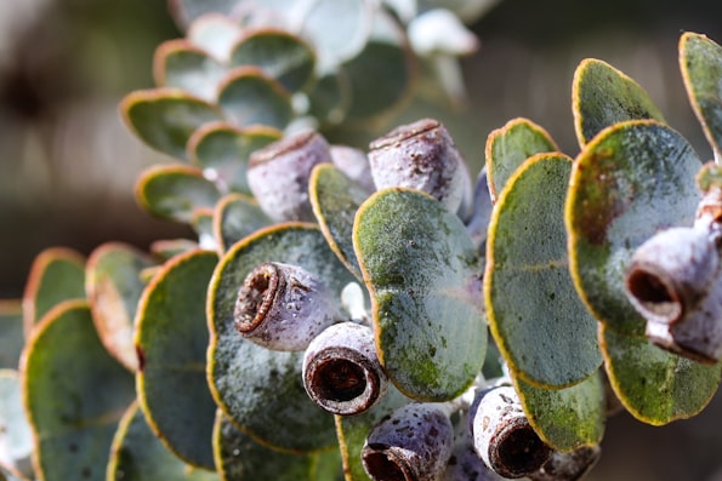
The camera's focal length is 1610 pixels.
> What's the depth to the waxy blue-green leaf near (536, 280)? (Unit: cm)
The camera is 14 cm from the waxy blue-green leaf near (536, 280).
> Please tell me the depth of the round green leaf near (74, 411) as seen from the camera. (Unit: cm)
Close to 17 cm.
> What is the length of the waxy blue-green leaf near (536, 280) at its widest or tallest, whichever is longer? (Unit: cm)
Probably 2 cm.
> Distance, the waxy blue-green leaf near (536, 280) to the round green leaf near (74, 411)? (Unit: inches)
Straight line: 2 in.
